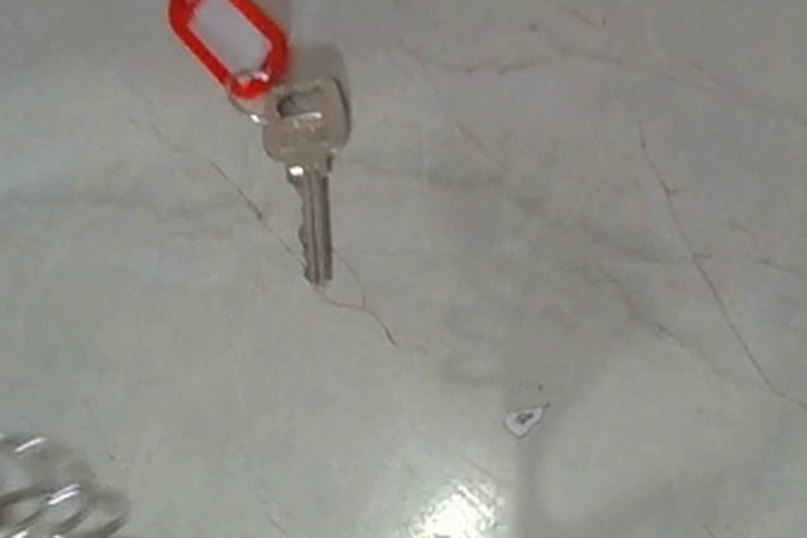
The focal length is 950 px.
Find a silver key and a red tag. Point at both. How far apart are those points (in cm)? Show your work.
Silver key: pixel (306, 126), depth ≈ 24.5 cm
Red tag: pixel (231, 34), depth ≈ 25.8 cm
Difference across the image ≈ 3.4 cm
Depth difference = 25.8 - 24.5 = 1.3 cm
Straight-line distance = sqrt(difference across the image^2 + depth difference^2) = sqrt(3.4^2 + 1.3^2) = 3.6 cm
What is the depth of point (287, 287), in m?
0.245
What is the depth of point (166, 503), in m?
0.256
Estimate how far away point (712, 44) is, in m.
0.199
